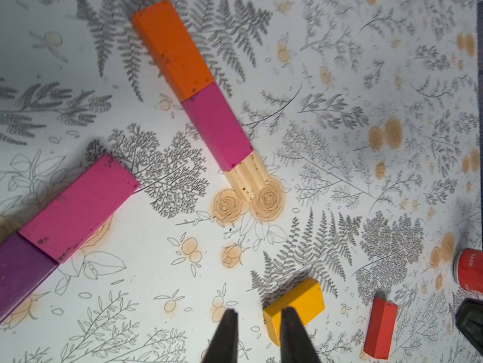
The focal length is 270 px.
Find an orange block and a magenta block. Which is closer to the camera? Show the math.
Orange block: at (157, 23), depth ~ 18.6 cm
Magenta block: at (84, 205), depth ~ 16.2 cm
Compare the depths: 16.2 < 18.6
Closer to the camera: magenta block
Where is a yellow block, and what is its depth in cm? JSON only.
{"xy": [304, 297], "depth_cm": 25.4}
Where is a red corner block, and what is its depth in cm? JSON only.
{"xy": [384, 309], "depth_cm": 32.3}
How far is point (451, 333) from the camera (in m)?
0.447
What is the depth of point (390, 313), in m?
0.328
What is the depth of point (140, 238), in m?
0.192
